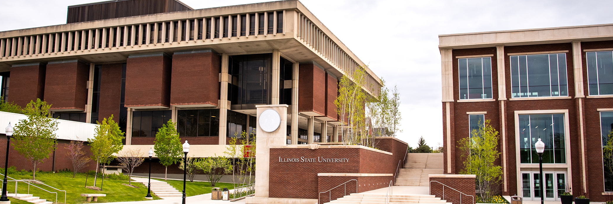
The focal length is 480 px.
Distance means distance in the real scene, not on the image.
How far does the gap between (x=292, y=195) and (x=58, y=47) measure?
141 feet

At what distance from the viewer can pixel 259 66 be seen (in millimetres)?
53799

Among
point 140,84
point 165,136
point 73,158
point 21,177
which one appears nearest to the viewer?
point 21,177

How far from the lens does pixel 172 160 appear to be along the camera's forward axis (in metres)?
44.9

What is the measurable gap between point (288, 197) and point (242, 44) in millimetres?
25799

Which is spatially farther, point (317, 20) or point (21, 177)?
point (317, 20)

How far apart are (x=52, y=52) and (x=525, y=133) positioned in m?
52.3

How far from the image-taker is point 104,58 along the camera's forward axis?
5691cm

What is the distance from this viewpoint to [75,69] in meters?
57.2

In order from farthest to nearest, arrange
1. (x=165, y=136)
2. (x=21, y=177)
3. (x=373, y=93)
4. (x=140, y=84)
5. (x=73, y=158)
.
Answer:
(x=373, y=93), (x=140, y=84), (x=165, y=136), (x=73, y=158), (x=21, y=177)

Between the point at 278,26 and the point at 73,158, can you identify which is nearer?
the point at 73,158

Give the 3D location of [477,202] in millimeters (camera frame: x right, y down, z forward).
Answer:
(9114, 5405, 25762)

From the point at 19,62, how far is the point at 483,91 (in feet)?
182

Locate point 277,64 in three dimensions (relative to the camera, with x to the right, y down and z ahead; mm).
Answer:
(-3198, -4110, 52179)

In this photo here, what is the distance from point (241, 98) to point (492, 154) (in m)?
30.4

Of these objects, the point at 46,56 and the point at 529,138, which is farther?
the point at 46,56

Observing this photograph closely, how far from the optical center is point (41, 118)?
31.4 metres

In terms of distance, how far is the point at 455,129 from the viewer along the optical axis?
3491cm

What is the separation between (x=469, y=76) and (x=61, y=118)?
4987 centimetres

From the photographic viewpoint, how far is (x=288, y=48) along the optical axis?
2028 inches

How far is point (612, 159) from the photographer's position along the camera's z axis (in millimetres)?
32117

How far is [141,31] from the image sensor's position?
5326cm

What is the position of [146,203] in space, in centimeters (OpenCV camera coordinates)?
(-988, 628, 2941)
